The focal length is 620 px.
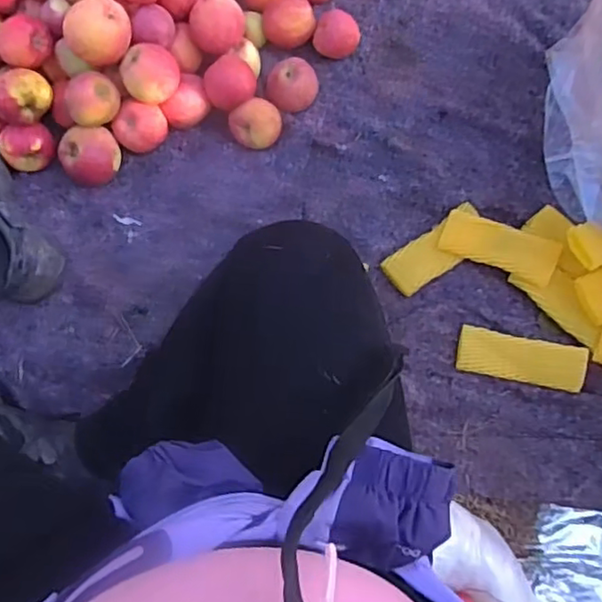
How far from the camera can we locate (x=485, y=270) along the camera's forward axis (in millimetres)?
890

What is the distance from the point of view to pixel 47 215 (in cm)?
90.3

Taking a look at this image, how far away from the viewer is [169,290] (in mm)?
910

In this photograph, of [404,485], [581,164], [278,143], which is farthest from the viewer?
[278,143]

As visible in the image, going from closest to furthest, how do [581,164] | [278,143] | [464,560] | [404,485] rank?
1. [404,485]
2. [464,560]
3. [581,164]
4. [278,143]

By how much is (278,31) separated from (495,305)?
0.526 meters

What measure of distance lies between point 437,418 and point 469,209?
11.44 inches

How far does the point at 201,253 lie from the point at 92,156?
0.211 metres

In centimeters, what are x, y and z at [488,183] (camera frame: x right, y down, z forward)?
(27.2, -17.2, 91.2)

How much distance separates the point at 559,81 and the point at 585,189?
157 millimetres

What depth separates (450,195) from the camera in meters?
0.909

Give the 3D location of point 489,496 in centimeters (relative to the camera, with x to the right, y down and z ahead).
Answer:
(23.8, 24.7, 83.2)

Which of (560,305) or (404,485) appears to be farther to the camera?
(560,305)

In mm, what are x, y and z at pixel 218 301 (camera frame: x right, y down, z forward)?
(-99, -1, 736)

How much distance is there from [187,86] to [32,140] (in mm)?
243

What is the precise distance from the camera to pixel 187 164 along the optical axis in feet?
3.064

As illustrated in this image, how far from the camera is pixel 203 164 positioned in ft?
3.060

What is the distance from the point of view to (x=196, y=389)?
0.715 metres

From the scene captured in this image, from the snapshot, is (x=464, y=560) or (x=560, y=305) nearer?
(x=464, y=560)

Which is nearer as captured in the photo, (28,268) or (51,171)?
(28,268)

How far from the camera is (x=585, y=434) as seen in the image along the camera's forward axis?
33.27 inches

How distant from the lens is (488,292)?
88.0 centimetres

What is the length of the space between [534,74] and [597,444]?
1.789 feet
